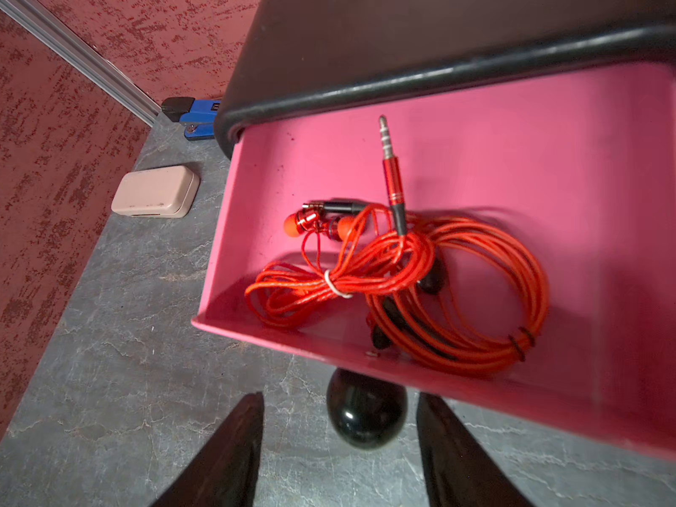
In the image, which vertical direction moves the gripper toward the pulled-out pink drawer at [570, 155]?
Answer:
up
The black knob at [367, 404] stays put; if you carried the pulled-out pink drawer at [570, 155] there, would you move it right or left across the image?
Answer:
left
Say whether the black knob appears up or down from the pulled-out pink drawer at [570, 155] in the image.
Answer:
down
